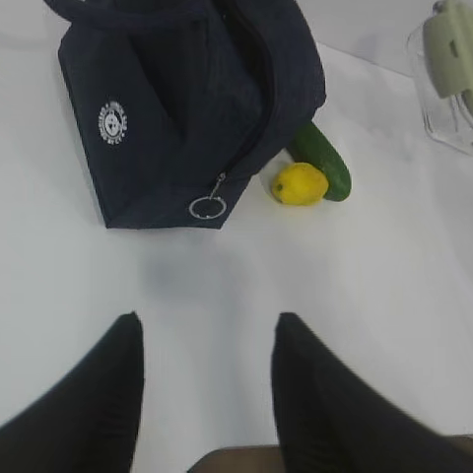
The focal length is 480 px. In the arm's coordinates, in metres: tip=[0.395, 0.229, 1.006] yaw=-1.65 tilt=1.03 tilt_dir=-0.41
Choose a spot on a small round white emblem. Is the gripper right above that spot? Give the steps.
Small round white emblem: at (113, 122)
Spot straight below the gripper: (13, 469)
Gap right in the image ≈ 0.014 m
Gap up in the image ≈ 0.248 m
Image right, in the arm's axes = (cos(yaw), sin(yaw)) = (cos(-1.65), sin(-1.65)) = (-0.079, -0.997)
Image up, in the arm's axes = (-sin(yaw), cos(yaw)) = (0.997, -0.079)
Move = gap right × image right + gap up × image up = 0.014 × (-0.079, -0.997) + 0.248 × (0.997, -0.079) = (0.246, -0.034) m
Target = tip + move = (0.395, 0.229) + (0.246, -0.034) = (0.641, 0.195) m
Length of the move = √(0.246² + (-0.034)²) = 0.248 m
Lined up (within 0.02 m)? 0.248 ≥ 0.02, so no
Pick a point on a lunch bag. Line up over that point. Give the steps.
Lunch bag: at (181, 109)
Spot straight below the gripper: (13, 469)
Gap right in the image ≈ 0.041 m
Gap up in the image ≈ 0.210 m
Image right, in the arm's axes = (cos(yaw), sin(yaw)) = (cos(-1.65), sin(-1.65)) = (-0.079, -0.997)
Image up, in the arm's axes = (-sin(yaw), cos(yaw)) = (0.997, -0.079)
Move = gap right × image right + gap up × image up = 0.041 × (-0.079, -0.997) + 0.210 × (0.997, -0.079) = (0.206, -0.057) m
Target = tip + move = (0.395, 0.229) + (0.206, -0.057) = (0.601, 0.172) m
Length of the move = √(0.206² + (-0.057)²) = 0.214 m
Already lined up (within 0.02 m)? 0.214 ≥ 0.02, so no
